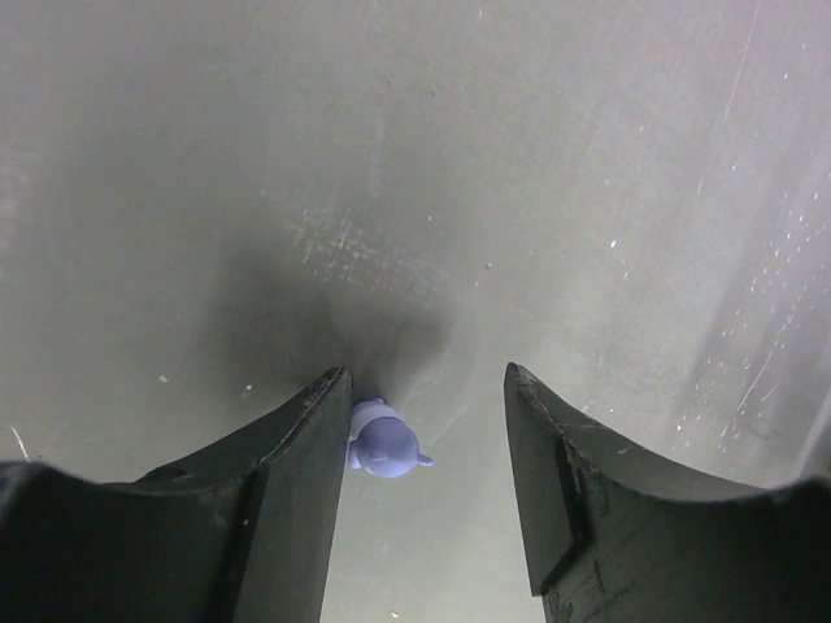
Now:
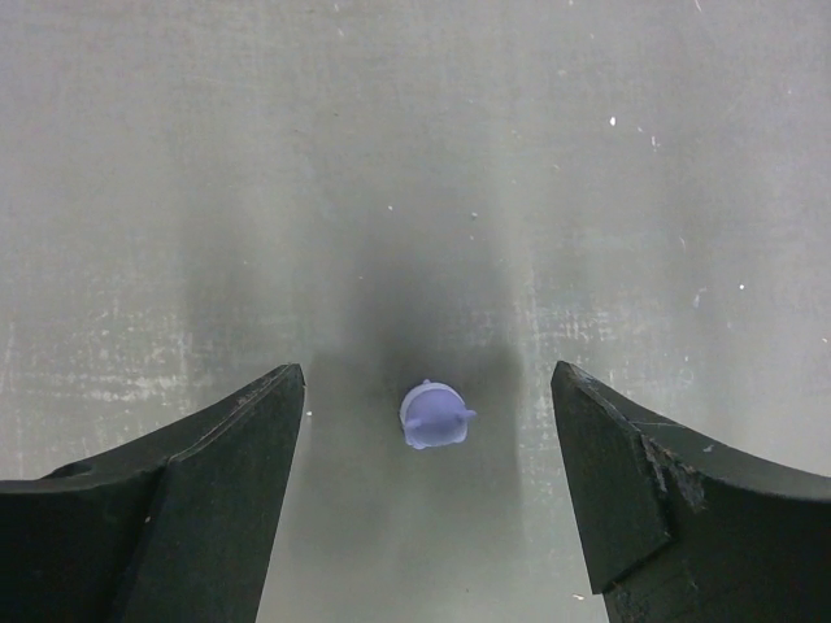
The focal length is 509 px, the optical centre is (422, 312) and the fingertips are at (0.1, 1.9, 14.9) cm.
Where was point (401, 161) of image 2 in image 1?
[461, 179]
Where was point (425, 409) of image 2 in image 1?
[390, 442]
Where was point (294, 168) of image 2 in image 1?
[366, 120]
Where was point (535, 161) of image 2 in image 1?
[552, 244]
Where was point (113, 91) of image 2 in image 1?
out of view
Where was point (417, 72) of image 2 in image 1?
[517, 102]
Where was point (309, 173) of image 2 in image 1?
[378, 136]
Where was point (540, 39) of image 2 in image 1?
[609, 144]
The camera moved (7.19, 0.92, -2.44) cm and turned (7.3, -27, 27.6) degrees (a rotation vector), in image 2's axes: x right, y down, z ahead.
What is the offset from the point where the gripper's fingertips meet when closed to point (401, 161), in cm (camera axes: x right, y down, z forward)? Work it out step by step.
Match in image 1: (461, 179)
Lens distortion: small
With the camera's turn undone = (461, 179) rotated by (-7.3, 27, -27.6) degrees = (654, 168)
Parallax in x = 654 - 401 = 253 px
Pixels from centre = 654 - 422 = 232 px
Depth = (focal length × move right - pixels from centre × move ahead) / parallax = (509 × 7.19 - 232 × (-2.44)) / 253 = (3659.71 - (-566.08)) / 253 = 4225.79 / 253 = 16.7 cm
Right of the camera = (x - centre x) × depth / focal length = (401 - 422) × 16.7 / 509 = -0.7 cm
Down from the camera = (y - centre y) × depth / focal length = (161 - 312) × 16.7 / 509 = -5.0 cm
From the fingertips = (right, down, depth) - fingertips = (-0.7, -5.0, 16.7) - (0.1, 1.9, 14.9) = (-0.8, -6.9, 1.8) cm
Is that point where the fingertips would close? no
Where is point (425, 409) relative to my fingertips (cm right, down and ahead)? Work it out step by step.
Match in image 1: (390, 442)
Lens distortion: small
With the camera's turn undone = (390, 442) rotated by (-7.3, 27, -27.6) degrees = (733, 469)
Parallax in x = 733 - 425 = 308 px
Pixels from centre = 733 - 422 = 311 px
Depth = (focal length × move right - pixels from centre × move ahead) / parallax = (509 × 7.19 - 311 × (-2.44)) / 308 = (3659.71 - (-758.84)) / 308 = 4418.55 / 308 = 14.3 cm
Right of the camera = (x - centre x) × depth / focal length = (425 - 422) × 14.3 / 509 = 0.1 cm
Down from the camera = (y - centre y) × depth / focal length = (409 - 312) × 14.3 / 509 = 2.7 cm
From the fingertips = (right, down, depth) - fingertips = (0.1, 2.7, 14.3) - (0.1, 1.9, 14.9) = (0.0, 0.8, -0.6) cm
Is that point where the fingertips would close? yes
